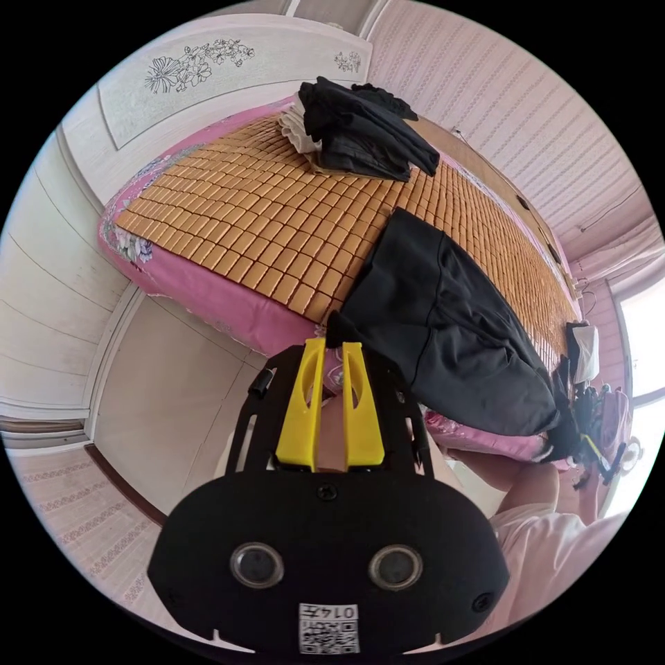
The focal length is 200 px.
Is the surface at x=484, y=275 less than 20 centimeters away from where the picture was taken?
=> no
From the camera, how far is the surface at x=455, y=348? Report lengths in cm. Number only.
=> 26.1
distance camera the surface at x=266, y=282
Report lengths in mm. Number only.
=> 238
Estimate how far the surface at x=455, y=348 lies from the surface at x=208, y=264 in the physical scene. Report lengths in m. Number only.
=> 0.380
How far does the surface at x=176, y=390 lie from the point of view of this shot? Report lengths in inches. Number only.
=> 23.9
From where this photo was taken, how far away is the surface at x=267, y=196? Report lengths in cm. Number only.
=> 27.3
